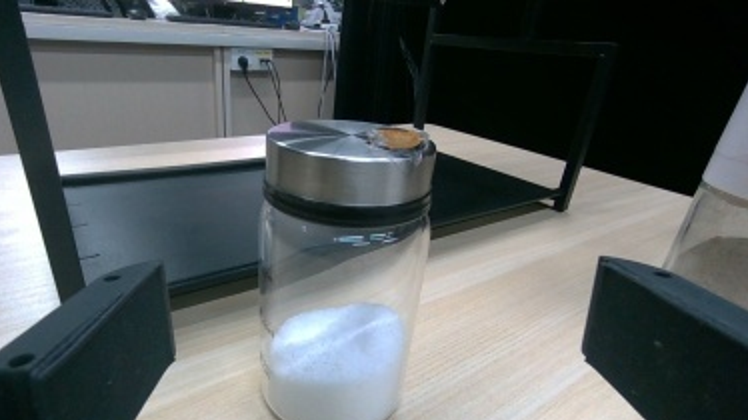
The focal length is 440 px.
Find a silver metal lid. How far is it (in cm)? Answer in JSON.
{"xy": [349, 165], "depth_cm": 12.4}
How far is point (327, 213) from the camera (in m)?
0.131
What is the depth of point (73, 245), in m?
0.175
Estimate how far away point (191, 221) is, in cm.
30.9
